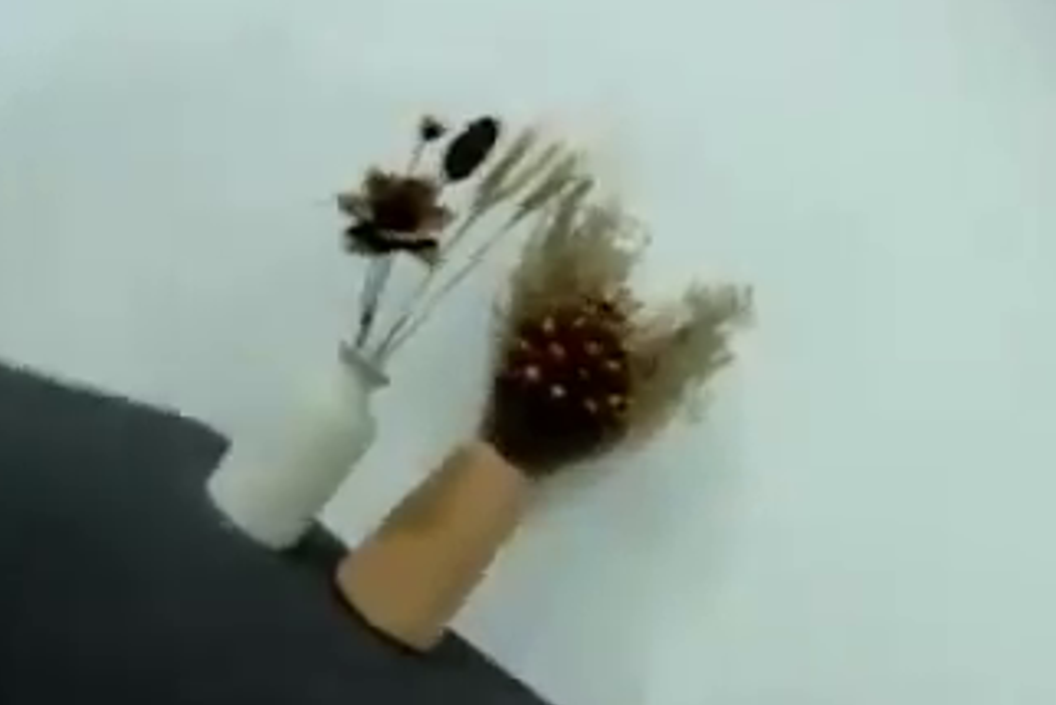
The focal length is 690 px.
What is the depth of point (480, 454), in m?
0.456
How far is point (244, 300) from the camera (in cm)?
60.5
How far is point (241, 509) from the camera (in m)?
0.413
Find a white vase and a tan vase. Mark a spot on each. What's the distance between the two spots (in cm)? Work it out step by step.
White vase: pixel (280, 473), depth ≈ 42.0 cm
Tan vase: pixel (418, 565), depth ≈ 43.9 cm
Difference in the image plane ≈ 10.6 cm
Depth difference = 43.9 - 42.0 = 1.9 cm
Total distance = sqrt(difference in the image plane^2 + depth difference^2) = sqrt(10.6^2 + 1.9^2) = 10.8 cm
